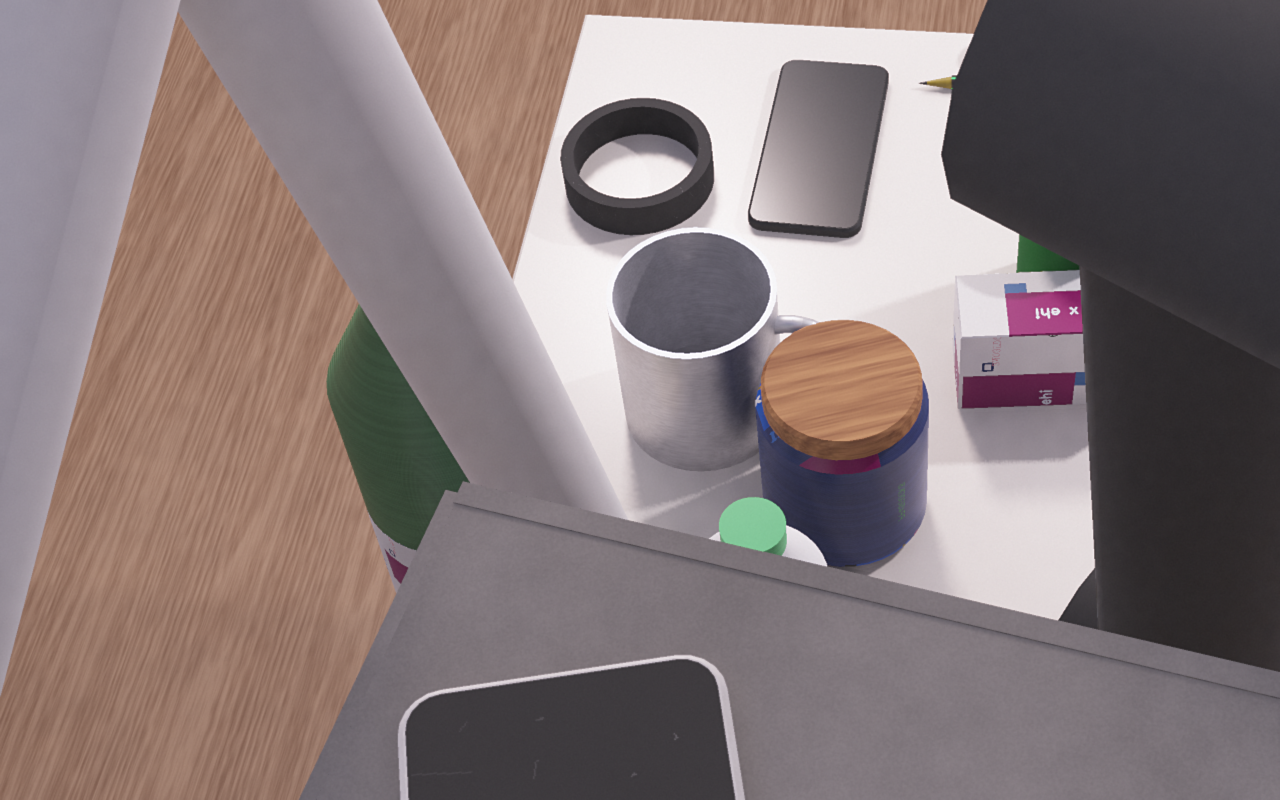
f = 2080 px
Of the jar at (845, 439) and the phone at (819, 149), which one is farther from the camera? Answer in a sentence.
It's the phone.
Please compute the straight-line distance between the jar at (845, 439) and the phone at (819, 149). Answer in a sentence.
I'd say 309 mm.
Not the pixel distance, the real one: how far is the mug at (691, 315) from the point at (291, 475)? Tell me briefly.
Approximately 966 mm.
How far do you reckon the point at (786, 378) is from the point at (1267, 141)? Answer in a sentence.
I'd say 557 mm.
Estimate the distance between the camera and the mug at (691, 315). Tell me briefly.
Approximately 1164 mm.
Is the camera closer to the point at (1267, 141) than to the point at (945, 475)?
Yes.
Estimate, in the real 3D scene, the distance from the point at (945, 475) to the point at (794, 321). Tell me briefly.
Best guess: 123 mm.
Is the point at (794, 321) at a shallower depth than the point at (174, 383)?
Yes.
